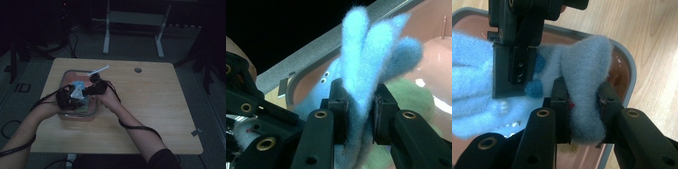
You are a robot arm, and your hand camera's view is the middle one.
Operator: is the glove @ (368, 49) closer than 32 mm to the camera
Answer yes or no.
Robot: no
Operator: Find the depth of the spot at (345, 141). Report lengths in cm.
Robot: ~8.4 cm
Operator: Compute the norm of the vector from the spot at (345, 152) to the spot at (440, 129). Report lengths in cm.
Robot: ~15.8 cm
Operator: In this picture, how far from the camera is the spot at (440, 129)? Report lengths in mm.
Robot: ~185 mm
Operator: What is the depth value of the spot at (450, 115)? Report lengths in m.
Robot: ~0.188 m
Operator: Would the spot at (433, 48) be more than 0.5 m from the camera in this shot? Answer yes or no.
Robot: no
